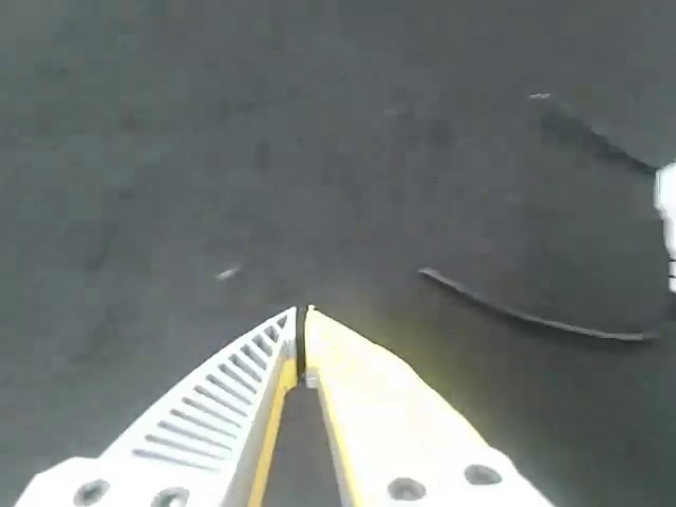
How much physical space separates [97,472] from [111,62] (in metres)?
0.21

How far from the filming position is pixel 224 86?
0.23m

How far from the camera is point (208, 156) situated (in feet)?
0.71

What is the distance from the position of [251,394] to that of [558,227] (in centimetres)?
17.1

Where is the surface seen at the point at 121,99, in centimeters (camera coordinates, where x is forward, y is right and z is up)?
(22.3, -9.5, 6.9)

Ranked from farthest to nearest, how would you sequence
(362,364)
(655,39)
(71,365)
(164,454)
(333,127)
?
(655,39)
(333,127)
(71,365)
(362,364)
(164,454)

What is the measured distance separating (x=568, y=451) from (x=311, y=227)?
0.14 metres

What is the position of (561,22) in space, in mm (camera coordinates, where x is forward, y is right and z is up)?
(243, 118, 114)

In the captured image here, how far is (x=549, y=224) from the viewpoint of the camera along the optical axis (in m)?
0.21

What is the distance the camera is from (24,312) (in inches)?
7.71

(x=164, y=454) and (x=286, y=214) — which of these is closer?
(x=164, y=454)

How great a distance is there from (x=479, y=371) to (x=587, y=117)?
0.13m

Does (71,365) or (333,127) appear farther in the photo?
(333,127)

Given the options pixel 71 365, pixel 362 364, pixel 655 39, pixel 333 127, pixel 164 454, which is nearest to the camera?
pixel 164 454

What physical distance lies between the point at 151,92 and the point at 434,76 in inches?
5.28

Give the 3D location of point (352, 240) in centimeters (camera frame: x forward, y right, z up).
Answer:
(20.8, 1.1, 0.4)

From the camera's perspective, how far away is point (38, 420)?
185 millimetres

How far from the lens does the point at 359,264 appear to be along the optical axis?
8.09 inches

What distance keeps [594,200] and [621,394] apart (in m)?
0.08

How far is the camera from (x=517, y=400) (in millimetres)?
193

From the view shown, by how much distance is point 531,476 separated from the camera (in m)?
0.19

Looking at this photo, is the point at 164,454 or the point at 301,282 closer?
the point at 164,454

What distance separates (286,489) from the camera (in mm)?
181
